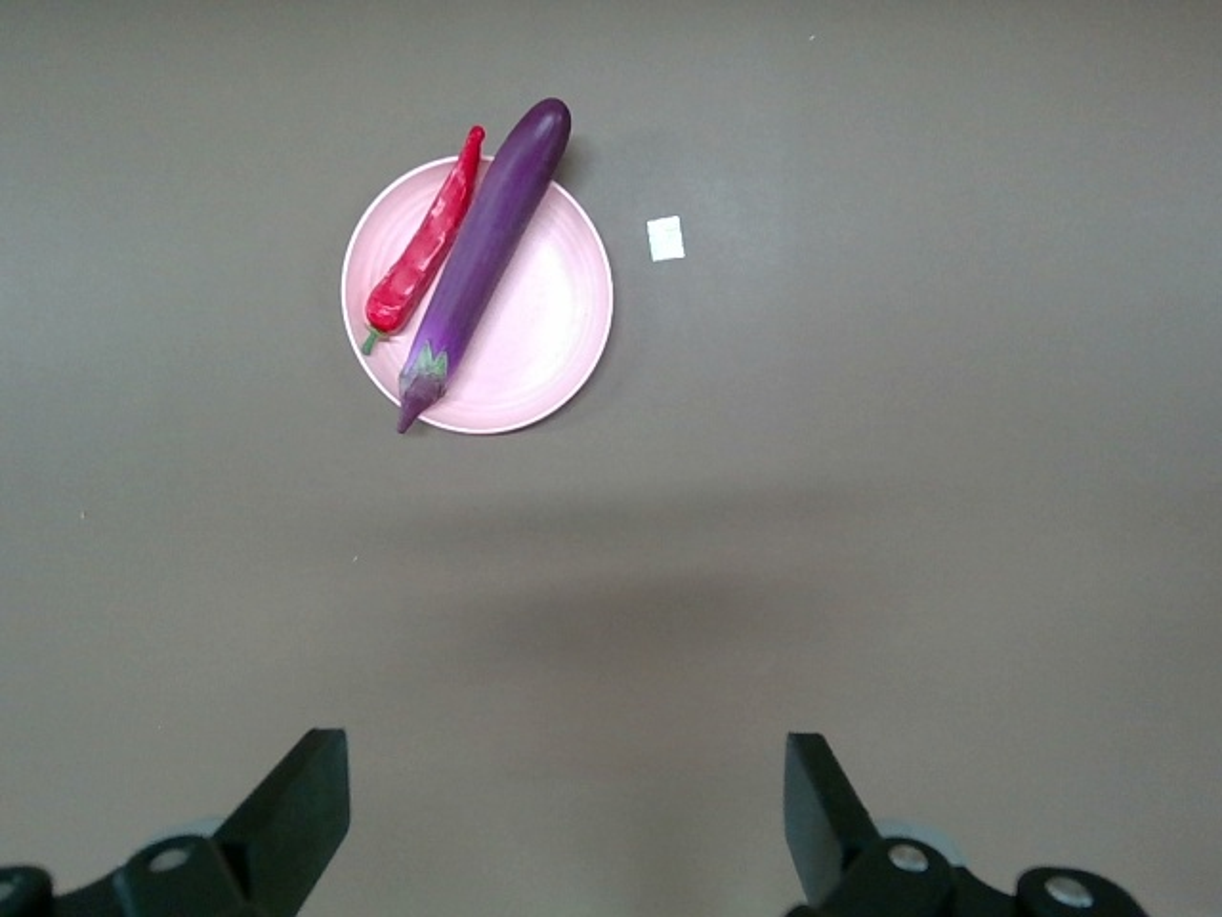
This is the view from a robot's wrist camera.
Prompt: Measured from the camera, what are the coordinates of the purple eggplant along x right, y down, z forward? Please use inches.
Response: (-2.7, -7.5, 19.6)

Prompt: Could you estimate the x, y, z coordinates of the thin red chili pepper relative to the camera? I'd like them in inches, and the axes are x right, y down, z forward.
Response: (-6.0, -5.2, 21.1)

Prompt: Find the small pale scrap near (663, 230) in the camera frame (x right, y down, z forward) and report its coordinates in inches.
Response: (1.4, -7.0, 21.8)

